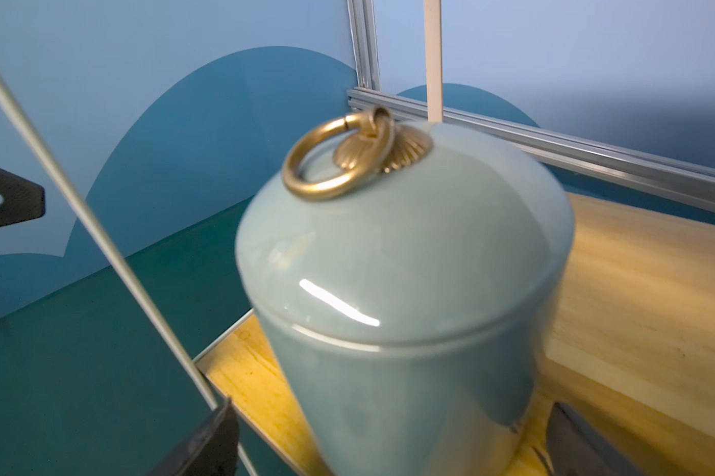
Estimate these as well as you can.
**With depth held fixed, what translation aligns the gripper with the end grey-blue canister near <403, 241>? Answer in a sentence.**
In the plane perpendicular to the gripper's axis, the tool must move to align with the end grey-blue canister near <403, 241> by 0.4 cm to the right and 5.8 cm up.

